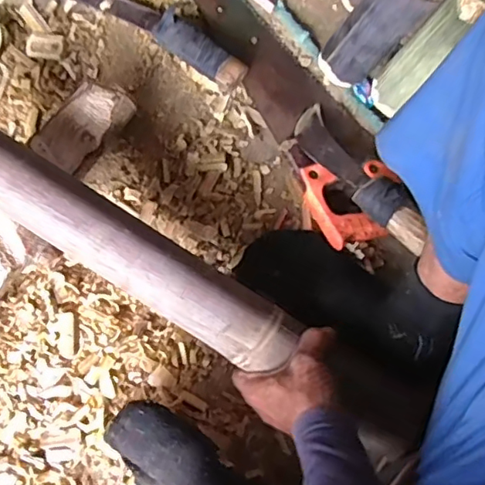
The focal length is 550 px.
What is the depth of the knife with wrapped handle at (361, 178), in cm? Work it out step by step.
Opposite edges: (298, 118), (424, 244)
True span ≈ 20.8 cm
Span in pixels = sqrt((424 - 298)^2 + (244 - 118)^2) = 178 px
Depth = focal length * true span / span in pixels = 550 * 20.8 / 178 = 64.3 cm
